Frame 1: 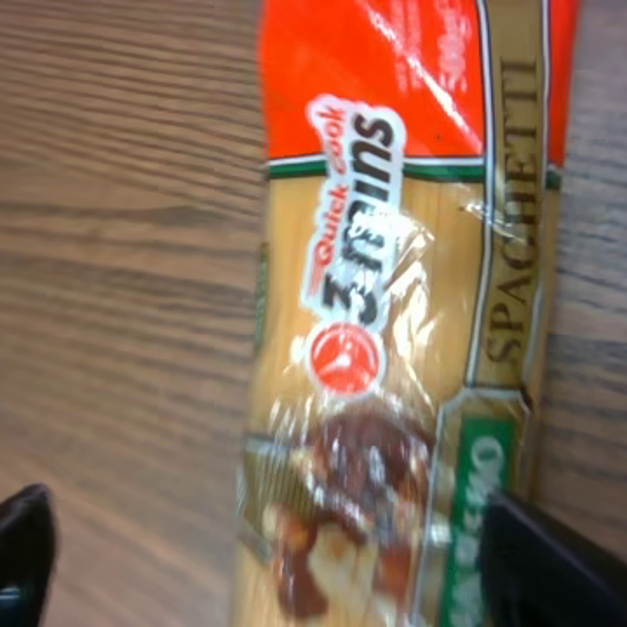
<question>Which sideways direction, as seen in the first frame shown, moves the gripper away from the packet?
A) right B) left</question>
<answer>B)</answer>
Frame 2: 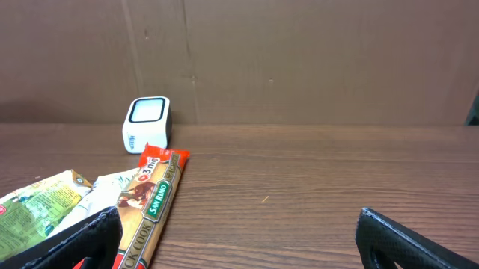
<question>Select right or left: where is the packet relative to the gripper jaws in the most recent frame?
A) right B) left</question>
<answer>B)</answer>
